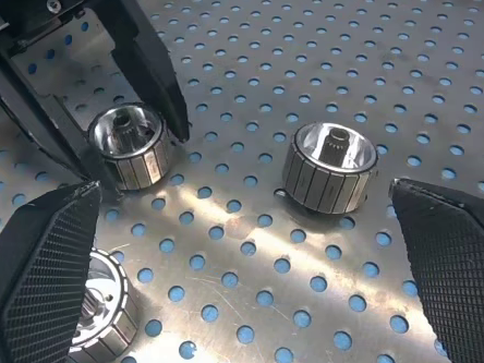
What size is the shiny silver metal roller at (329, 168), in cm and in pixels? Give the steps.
Real span ≈ 4.0 cm
Opposite edges: (318, 210), (342, 126)
Apparent span = √((342 − 318)² + (210 − 126)²) = 87 px
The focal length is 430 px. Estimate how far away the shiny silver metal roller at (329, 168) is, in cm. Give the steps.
Distance = focal length × real span ÷ apparent span = 430 × 4.0 ÷ 87 = 19.8 cm
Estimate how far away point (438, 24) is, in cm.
29.4
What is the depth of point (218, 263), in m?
0.191
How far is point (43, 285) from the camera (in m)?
0.070
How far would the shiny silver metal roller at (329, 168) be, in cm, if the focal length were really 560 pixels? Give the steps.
Distance = focal length × real span ÷ apparent span = 560 × 4.0 ÷ 87 = 25.7 cm
